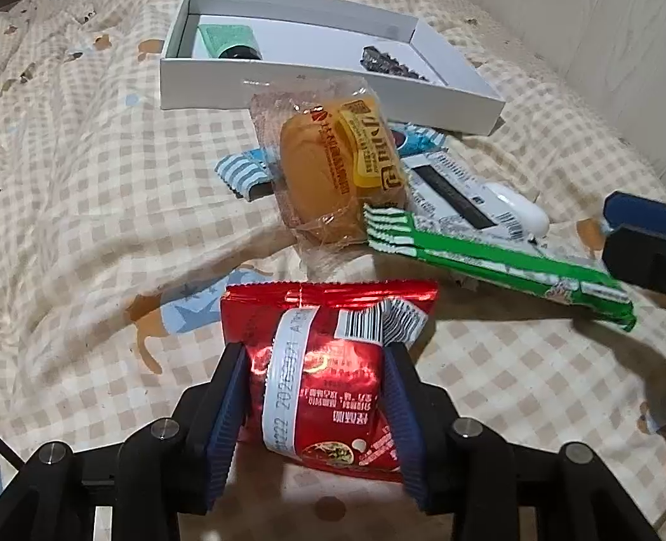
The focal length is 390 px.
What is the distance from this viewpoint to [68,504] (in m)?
0.05

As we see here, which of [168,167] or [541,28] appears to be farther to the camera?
[541,28]

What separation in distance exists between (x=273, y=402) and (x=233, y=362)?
16 mm

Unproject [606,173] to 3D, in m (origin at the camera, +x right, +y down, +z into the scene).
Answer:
(0.213, -0.072, 0.242)

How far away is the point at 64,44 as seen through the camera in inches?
16.26

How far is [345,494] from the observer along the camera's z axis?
0.11m

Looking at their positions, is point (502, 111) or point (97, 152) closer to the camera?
point (97, 152)

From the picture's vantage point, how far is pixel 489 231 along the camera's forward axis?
0.17 meters

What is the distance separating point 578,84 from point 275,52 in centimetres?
64.9

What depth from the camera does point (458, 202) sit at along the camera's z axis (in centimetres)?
18.8

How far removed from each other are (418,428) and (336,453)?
38 millimetres

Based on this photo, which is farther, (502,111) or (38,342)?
(502,111)

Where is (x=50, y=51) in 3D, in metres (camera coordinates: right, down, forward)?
(-0.414, -0.322, 0.395)

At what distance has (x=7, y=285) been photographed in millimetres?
209

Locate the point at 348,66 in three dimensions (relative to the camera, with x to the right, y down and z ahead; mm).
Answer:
(16, -184, 320)

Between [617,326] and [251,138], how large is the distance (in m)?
0.22

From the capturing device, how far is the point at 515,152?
283 millimetres

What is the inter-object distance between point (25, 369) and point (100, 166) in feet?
0.40

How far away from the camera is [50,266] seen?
0.15 metres

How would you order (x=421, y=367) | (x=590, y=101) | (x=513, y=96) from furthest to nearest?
(x=590, y=101) → (x=513, y=96) → (x=421, y=367)

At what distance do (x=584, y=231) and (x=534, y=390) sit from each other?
17.7 cm

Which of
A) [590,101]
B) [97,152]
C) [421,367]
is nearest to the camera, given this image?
[421,367]

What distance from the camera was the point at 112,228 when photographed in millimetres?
159
